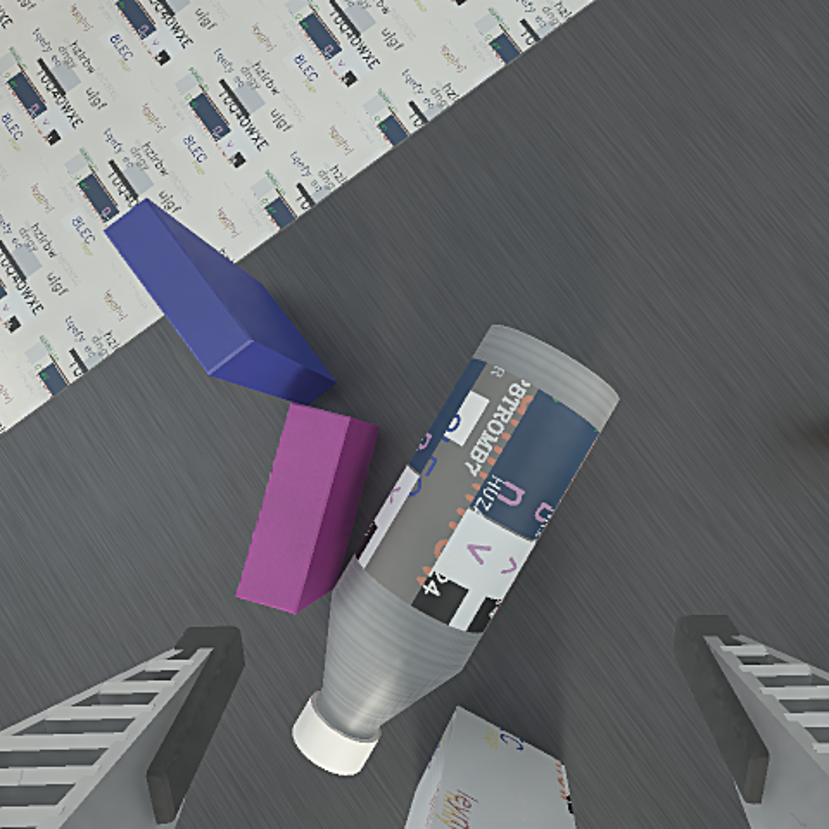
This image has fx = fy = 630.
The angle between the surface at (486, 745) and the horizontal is 90°.
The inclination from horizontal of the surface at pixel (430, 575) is 3°.
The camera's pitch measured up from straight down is 10°.
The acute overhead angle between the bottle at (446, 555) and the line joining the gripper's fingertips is 58°.
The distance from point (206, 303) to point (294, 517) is 8 cm.
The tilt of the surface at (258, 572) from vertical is 90°.
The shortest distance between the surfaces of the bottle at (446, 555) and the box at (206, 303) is 5 cm.
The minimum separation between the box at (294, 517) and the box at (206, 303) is 1 cm.
